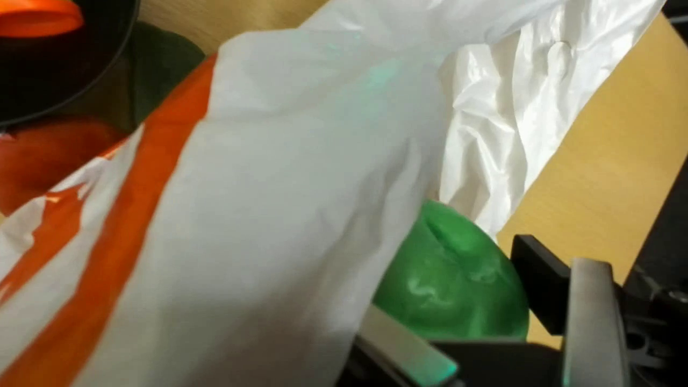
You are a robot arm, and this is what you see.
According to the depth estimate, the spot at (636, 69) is 49 centimetres from the camera.
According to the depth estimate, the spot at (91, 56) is 23 centimetres from the camera.
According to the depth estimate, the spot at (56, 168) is 21 centimetres from the camera.
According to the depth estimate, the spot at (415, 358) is 8 centimetres from the camera.
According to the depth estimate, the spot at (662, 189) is 58 centimetres from the camera.
